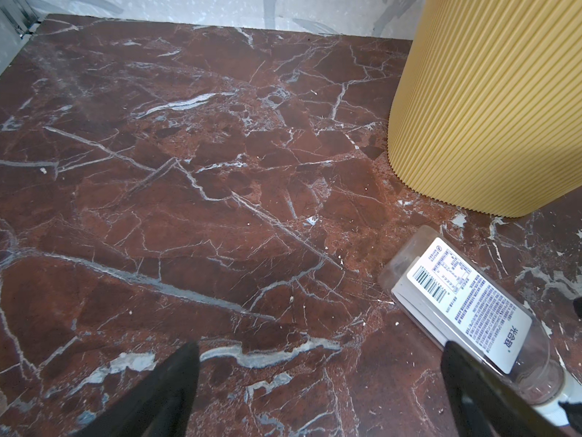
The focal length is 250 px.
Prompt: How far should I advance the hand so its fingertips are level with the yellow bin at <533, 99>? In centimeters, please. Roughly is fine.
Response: About 12 cm along the axis.

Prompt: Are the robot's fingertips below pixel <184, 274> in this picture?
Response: Yes.

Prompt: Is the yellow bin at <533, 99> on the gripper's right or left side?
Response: right

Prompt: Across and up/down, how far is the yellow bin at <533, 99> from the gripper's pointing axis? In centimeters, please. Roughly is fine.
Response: You'd move 14 cm to the right and 8 cm up.

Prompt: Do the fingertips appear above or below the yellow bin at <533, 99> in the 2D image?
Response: The fingertips appear below the yellow bin at <533, 99> in the 2D image.

